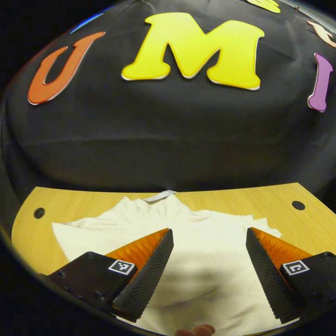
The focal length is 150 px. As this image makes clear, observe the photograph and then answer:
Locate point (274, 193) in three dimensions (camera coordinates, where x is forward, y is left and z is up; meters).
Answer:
(0.379, -0.331, -0.096)

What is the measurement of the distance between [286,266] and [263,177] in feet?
1.490

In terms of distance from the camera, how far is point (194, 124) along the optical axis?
336 mm

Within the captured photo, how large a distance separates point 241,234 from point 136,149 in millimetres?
324

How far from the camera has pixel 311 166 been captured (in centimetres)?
39.8

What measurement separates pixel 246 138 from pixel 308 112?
0.266 m

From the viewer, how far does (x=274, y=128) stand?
33.4 cm

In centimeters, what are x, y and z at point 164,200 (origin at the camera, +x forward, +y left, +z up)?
(37.2, 1.3, -9.2)

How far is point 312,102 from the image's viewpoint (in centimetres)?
26.0

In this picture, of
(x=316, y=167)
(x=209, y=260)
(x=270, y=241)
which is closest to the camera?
(x=270, y=241)

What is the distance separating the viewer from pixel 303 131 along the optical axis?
323mm

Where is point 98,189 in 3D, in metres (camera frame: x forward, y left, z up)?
(0.437, 0.228, -0.073)

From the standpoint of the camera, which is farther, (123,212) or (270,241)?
(123,212)

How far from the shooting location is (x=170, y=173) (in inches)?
16.08

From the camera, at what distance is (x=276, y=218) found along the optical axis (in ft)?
0.936

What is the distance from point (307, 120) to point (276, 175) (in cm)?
25.5

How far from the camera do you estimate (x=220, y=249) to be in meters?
0.225

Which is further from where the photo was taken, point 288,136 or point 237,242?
point 288,136

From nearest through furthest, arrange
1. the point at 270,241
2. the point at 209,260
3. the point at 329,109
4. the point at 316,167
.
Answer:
the point at 270,241, the point at 209,260, the point at 329,109, the point at 316,167

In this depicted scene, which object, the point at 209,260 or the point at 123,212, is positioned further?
the point at 123,212

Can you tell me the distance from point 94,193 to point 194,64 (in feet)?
1.536

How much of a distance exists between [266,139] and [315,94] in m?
0.276

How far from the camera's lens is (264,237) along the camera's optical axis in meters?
0.096
